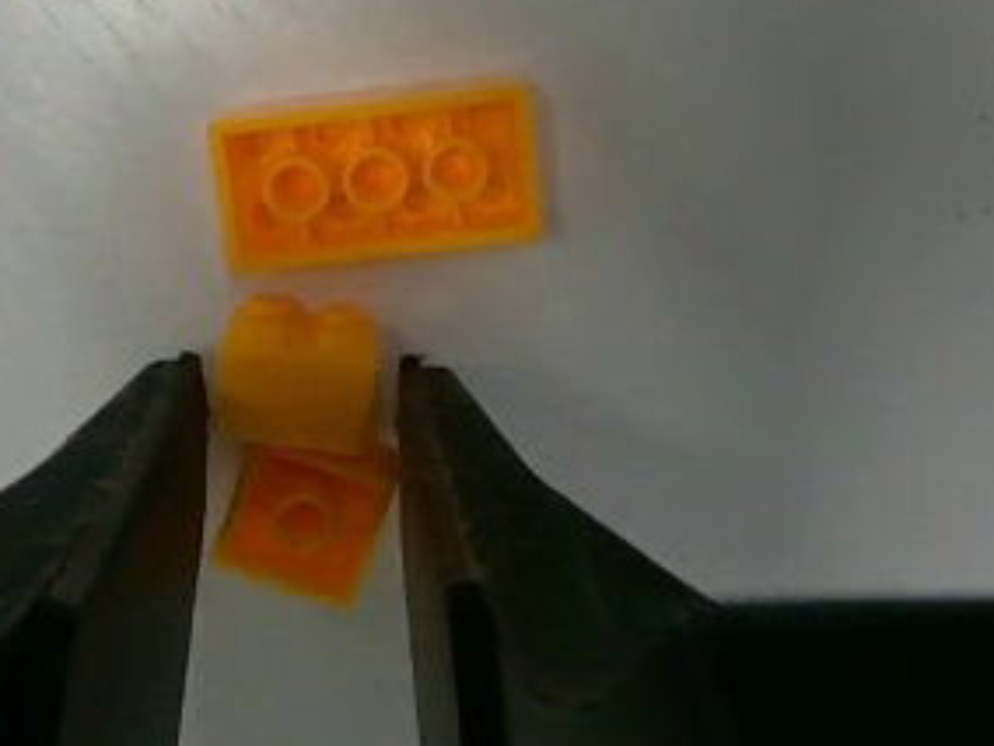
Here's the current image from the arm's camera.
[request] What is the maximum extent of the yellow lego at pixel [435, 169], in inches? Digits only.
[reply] 1.3
